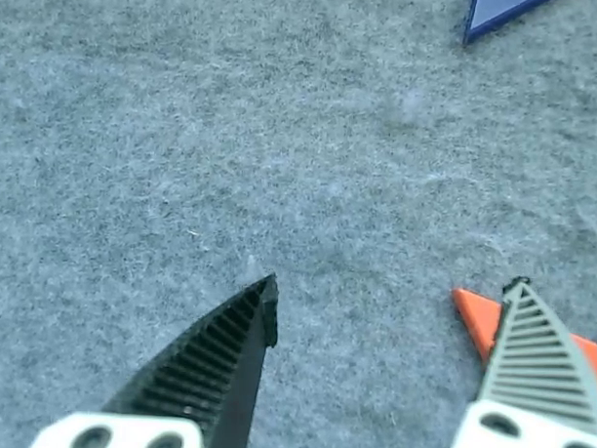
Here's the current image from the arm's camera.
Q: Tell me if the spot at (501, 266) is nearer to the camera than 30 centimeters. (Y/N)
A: Y
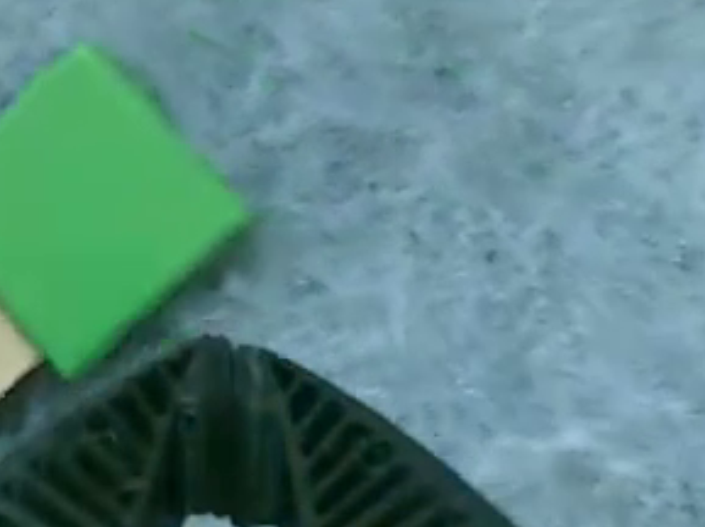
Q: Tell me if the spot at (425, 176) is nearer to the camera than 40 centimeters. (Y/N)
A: Y
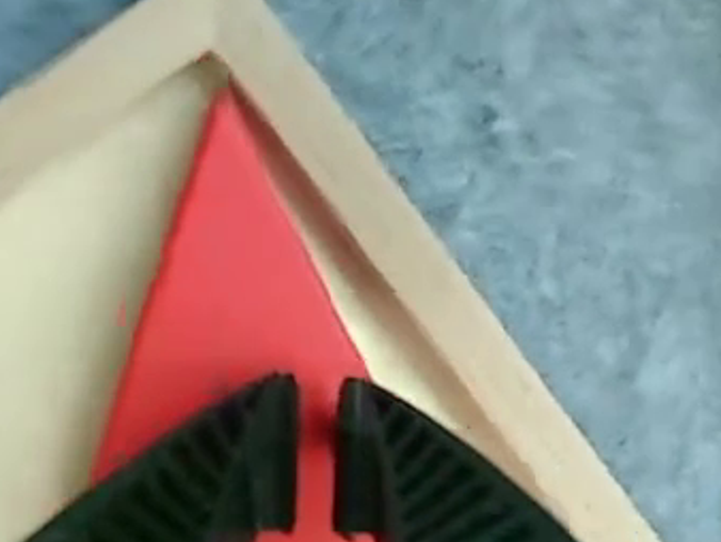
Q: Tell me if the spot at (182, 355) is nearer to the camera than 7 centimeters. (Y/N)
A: N
